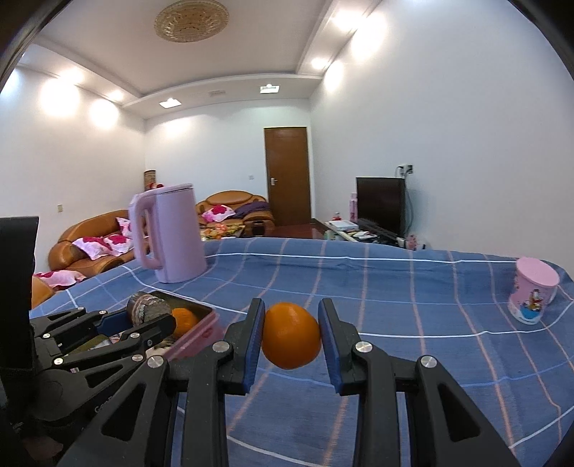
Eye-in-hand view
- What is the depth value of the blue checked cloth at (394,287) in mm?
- 352 millimeters or so.
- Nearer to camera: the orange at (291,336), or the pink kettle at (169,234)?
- The orange is nearer the lens.
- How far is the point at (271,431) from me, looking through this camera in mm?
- Estimated at 141 millimeters.
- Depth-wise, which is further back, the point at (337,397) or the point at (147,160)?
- The point at (147,160) is more distant.
